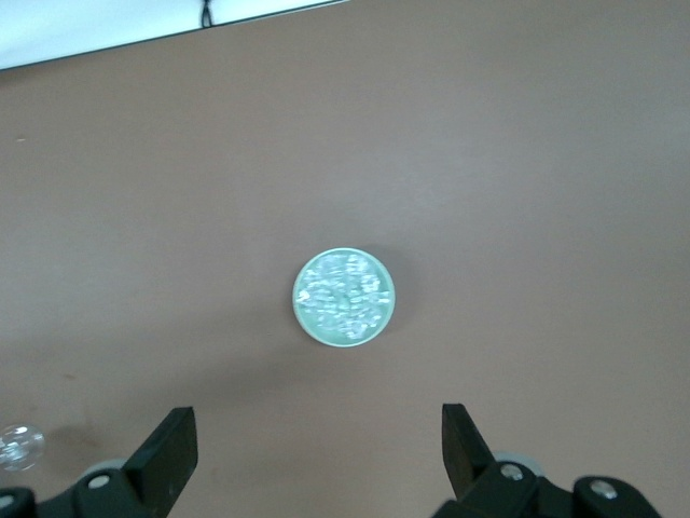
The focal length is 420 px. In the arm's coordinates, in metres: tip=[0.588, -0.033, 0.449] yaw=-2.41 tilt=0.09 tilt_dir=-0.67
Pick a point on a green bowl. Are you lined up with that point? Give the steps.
Green bowl: pixel (343, 291)
Where the gripper would land: (341, 295)
Error right in the image ≈ 0.002 m
Error up in the image ≈ 0.005 m
Image right, in the arm's axes = (cos(yaw), sin(yaw)) = (cos(-2.41), sin(-2.41)) = (-0.744, -0.668)
Image up, in the arm's axes = (-sin(yaw), cos(yaw)) = (0.668, -0.744)
Move = error right × image right + error up × image up = 0.002 × (-0.744, -0.668) + 0.005 × (0.668, -0.744) = (0.002, -0.005) m
New position = tip + move = (0.588, -0.033) + (0.002, -0.005) = (0.590, -0.038) m
Length of the move = √(0.002² + (-0.005)²) = 0.005 m
Lined up (within 0.02 m)? 0.005 < 0.02, so yes
